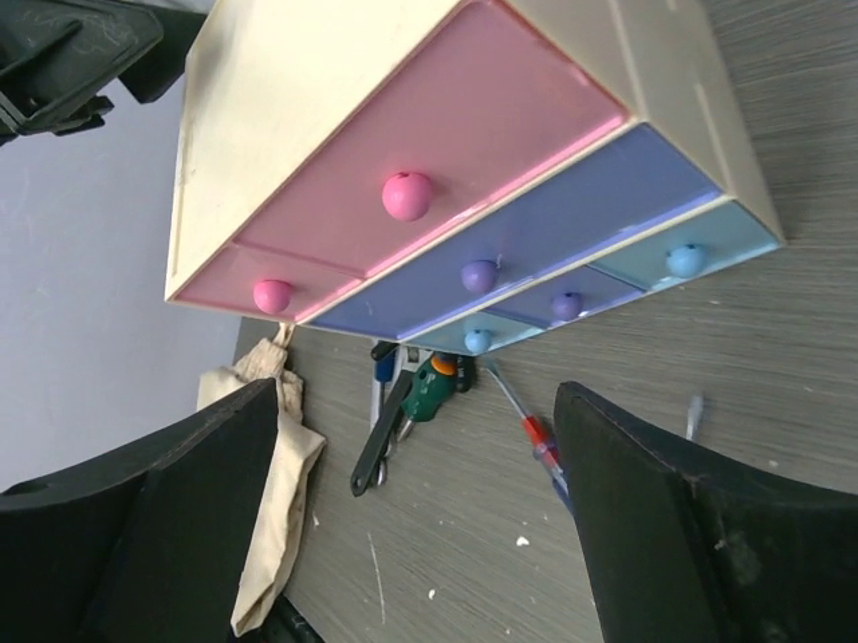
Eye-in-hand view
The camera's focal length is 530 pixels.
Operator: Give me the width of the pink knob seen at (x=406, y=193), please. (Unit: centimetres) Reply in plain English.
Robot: Side to side, the width of the pink knob seen at (x=406, y=193) is about 1.8 centimetres.
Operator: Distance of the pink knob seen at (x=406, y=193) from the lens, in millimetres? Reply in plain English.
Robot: Relative to the camera, the pink knob seen at (x=406, y=193) sits at a depth of 193 millimetres.
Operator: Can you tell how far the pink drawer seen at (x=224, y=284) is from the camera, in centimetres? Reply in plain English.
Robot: Along the camera's viewing axis, the pink drawer seen at (x=224, y=284) is 27.0 centimetres out.
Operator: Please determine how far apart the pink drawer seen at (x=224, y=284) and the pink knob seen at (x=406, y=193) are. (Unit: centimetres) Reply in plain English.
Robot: A string stretched from the pink drawer seen at (x=224, y=284) to the pink knob seen at (x=406, y=193) would measure 12.6 centimetres.
